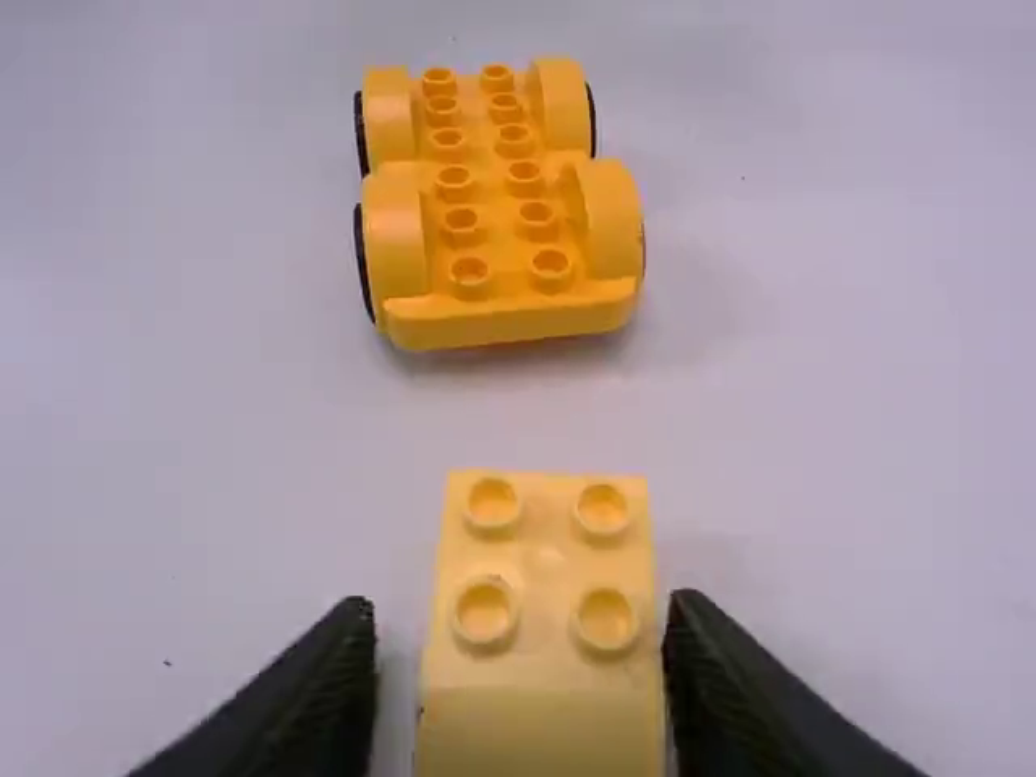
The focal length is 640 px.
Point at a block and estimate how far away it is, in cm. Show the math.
Pixel: (541, 664)
Opposite edges: (431, 624), (654, 624)
Span in pixels = 654 - 431 = 223 px
Real span: about 3.0 cm
Depth = focal length * real span / span in pixels = 640 * 3.0 / 223 = 8.6 cm
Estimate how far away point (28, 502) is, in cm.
11.8
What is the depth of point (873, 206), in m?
0.180
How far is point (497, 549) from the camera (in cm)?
9.1
